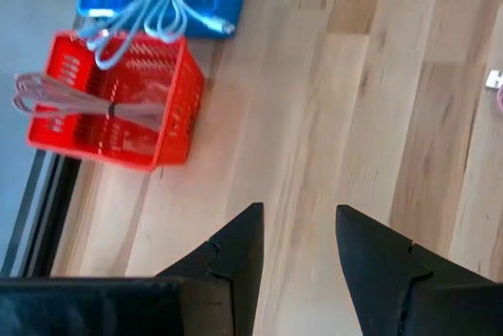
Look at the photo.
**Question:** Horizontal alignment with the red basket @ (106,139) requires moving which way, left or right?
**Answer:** Left

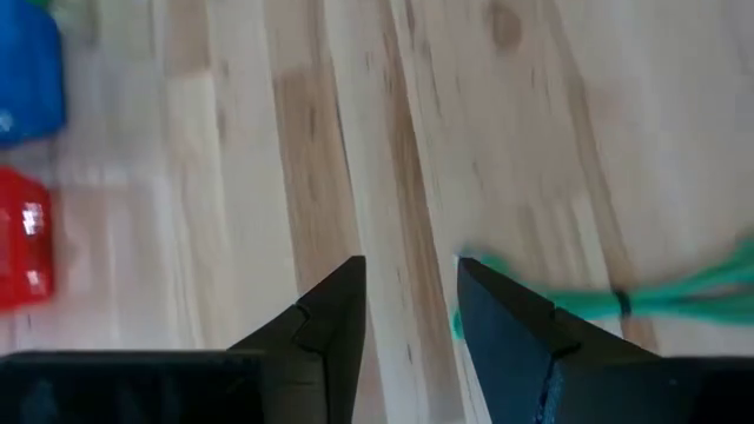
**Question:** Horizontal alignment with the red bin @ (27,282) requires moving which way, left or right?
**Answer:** Left

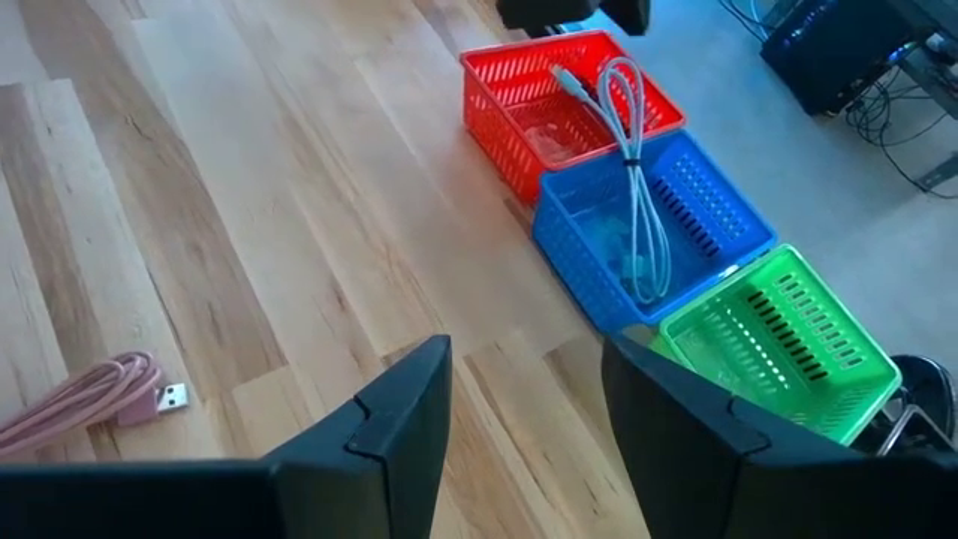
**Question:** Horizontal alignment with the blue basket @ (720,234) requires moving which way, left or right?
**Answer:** Right

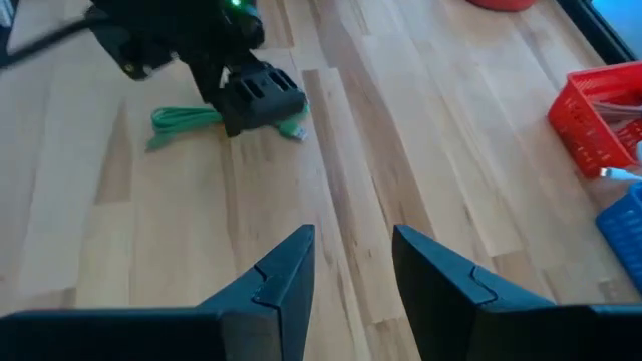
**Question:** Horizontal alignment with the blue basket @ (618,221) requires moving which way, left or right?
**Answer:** Right

